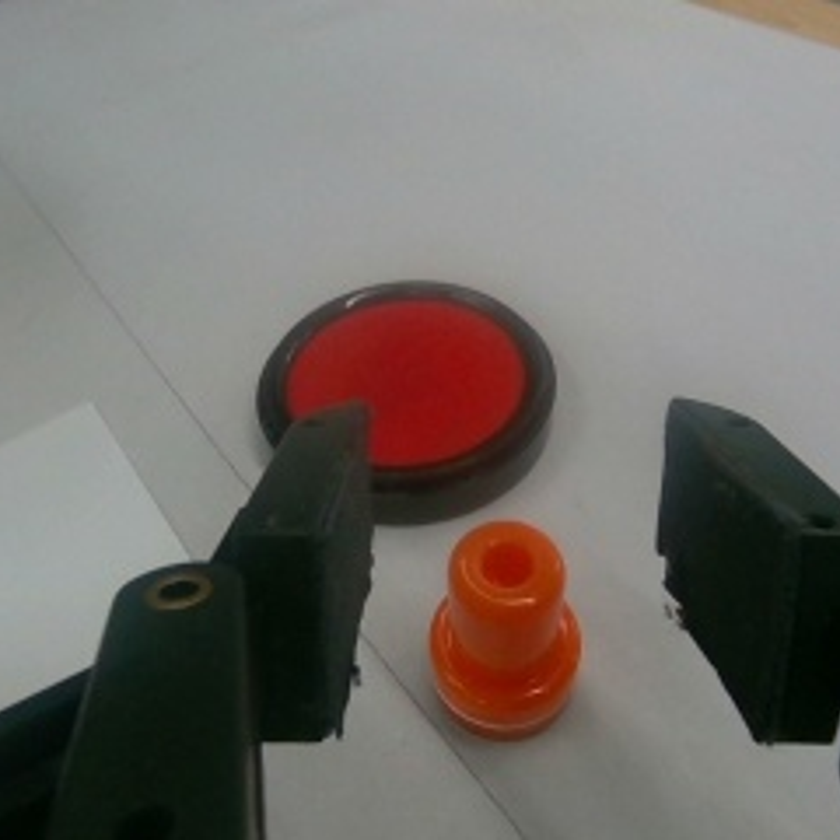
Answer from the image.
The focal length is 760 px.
The camera sees the red disc at a depth of 18.2 centimeters.
In reality, the orange nozzle is 2.5 centimeters wide.
Looking through the camera, the orange nozzle is about 11.4 centimeters away.
